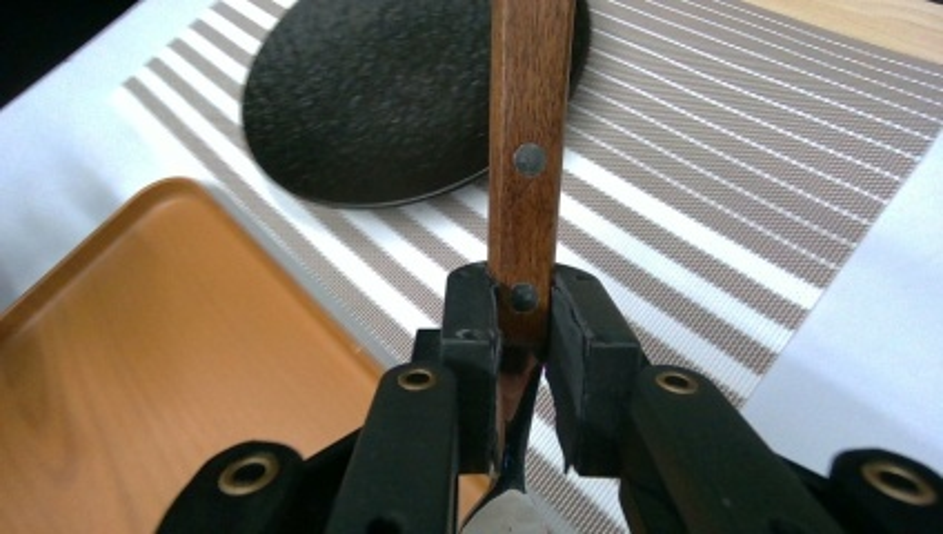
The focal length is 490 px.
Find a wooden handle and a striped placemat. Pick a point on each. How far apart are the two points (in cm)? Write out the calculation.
Wooden handle: pixel (532, 23), depth ≈ 7.6 cm
Striped placemat: pixel (755, 127), depth ≈ 23.4 cm
Gap across the image ≈ 13.2 cm
Depth gap = 23.4 − 7.6 = 15.8 cm
Distance = √(gap across the image² + depth gap²) = √(13.2² + 15.8²) = 20.6 cm
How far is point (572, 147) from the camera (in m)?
0.253
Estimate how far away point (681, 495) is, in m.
0.051
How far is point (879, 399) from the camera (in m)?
0.177
